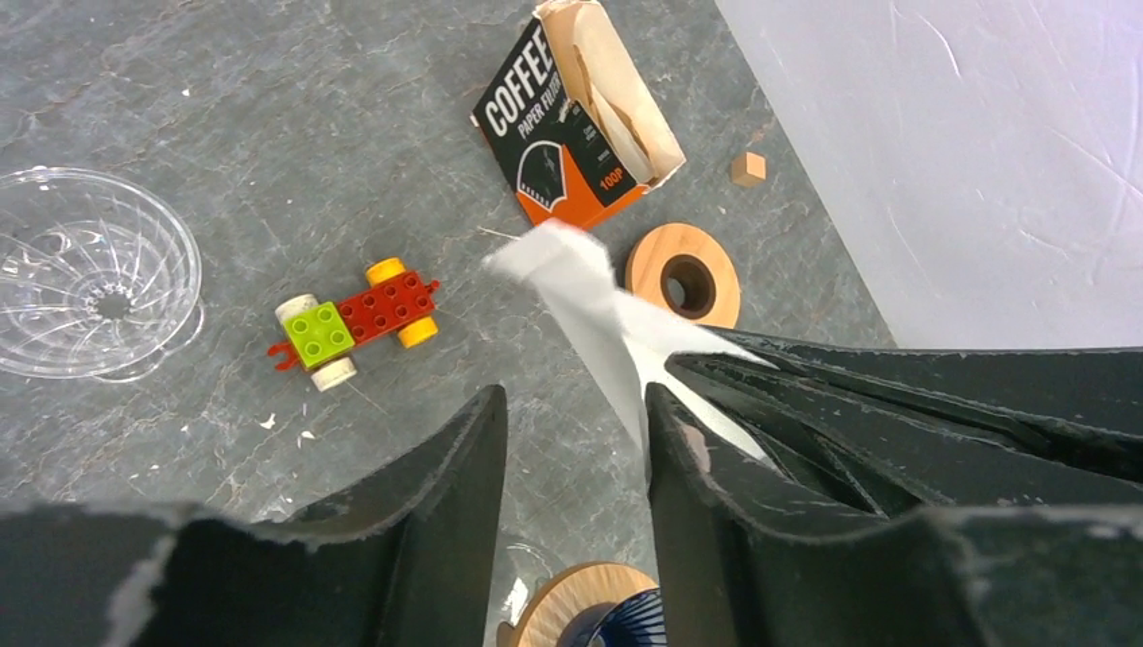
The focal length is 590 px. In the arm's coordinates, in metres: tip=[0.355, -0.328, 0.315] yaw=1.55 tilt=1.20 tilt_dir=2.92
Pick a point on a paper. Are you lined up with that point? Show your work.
Paper: at (624, 333)
Where the gripper would land, going straight down: (573, 398)
Gap right in the image: about 0.001 m
Gap up in the image: about 0.011 m
Image right, in the arm's axes = (cos(yaw), sin(yaw)) = (cos(1.55), sin(1.55)) = (0.021, 1.000)
Image up, in the arm's axes = (-sin(yaw), cos(yaw)) = (-1.000, 0.021)
Move = gap right * image right + gap up * image up = 0.001 * (0.021, 1.000) + 0.011 * (-1.000, 0.021) = (-0.011, 0.001) m
Goal = tip + move = (0.355, -0.328) + (-0.011, 0.001) = (0.344, -0.327) m
Length of the move = sqrt((-0.011)^2 + 0.001^2) = 0.011 m
Lined up (within 0.02 m)? 0.011 < 0.02, so yes
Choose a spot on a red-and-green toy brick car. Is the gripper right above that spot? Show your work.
Red-and-green toy brick car: at (326, 326)
Where the gripper would land, going straight down: (573, 398)
Gap right in the image: about -0.052 m
Gap up in the image: about 0.076 m
Image right, in the arm's axes = (cos(yaw), sin(yaw)) = (cos(1.55), sin(1.55)) = (0.021, 1.000)
Image up, in the arm's axes = (-sin(yaw), cos(yaw)) = (-1.000, 0.021)
Move = gap right * image right + gap up * image up = -0.052 * (0.021, 1.000) + 0.076 * (-1.000, 0.021) = (-0.077, -0.050) m
Goal = tip + move = (0.355, -0.328) + (-0.077, -0.050) = (0.278, -0.378) m
Length of the move = sqrt((-0.077)^2 + (-0.050)^2) = 0.092 m
Lined up (within 0.02 m)? 0.092 >= 0.02, so no
